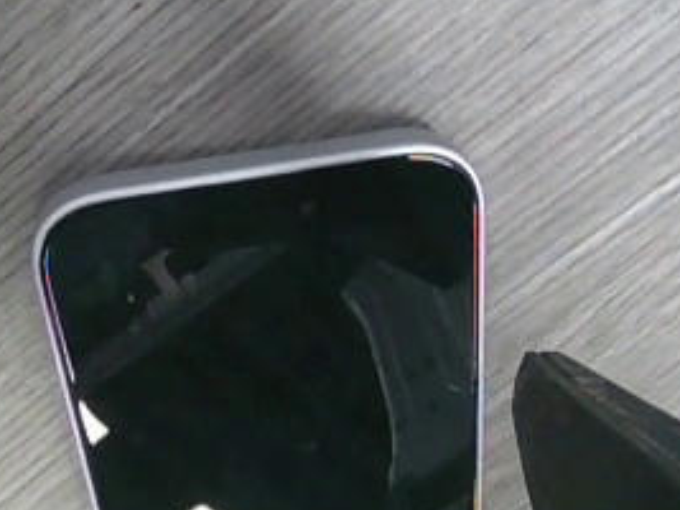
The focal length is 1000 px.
Which of these is closer to the viewer: the spot at pixel (454, 493) or the spot at pixel (658, 29)?
The spot at pixel (658, 29) is closer to the camera.
Estimate depth: the spot at pixel (222, 480). Answer in mm.
That's 179 millimeters.
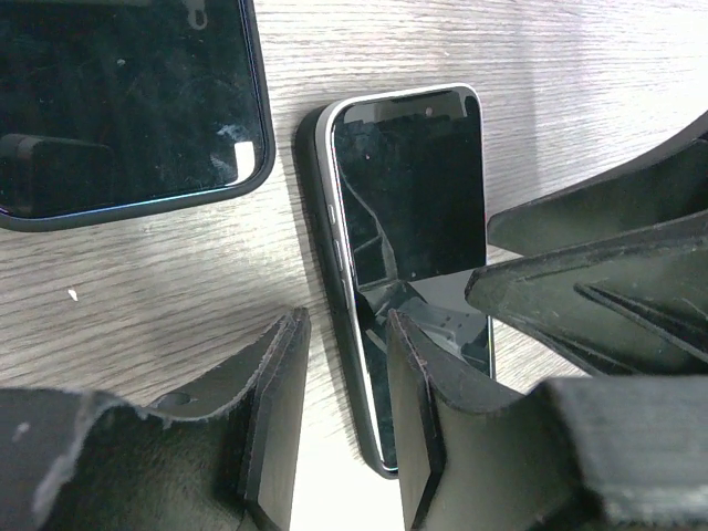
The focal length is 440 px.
Which of these is closer to the viewer: the spot at pixel (59, 45) or the spot at pixel (464, 31)?
The spot at pixel (59, 45) is closer to the camera.
Estimate depth: the spot at pixel (20, 33). Answer in mm.
That's 92 millimeters.
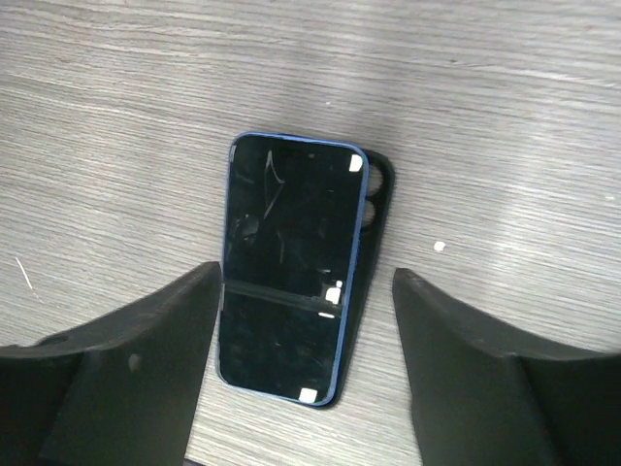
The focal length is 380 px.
Which of these is closer to the viewer: the spot at pixel (310, 410) or the spot at pixel (292, 182)?
The spot at pixel (292, 182) is closer to the camera.
Estimate depth: the spot at pixel (517, 39). Answer in mm.
That's 176 millimeters.
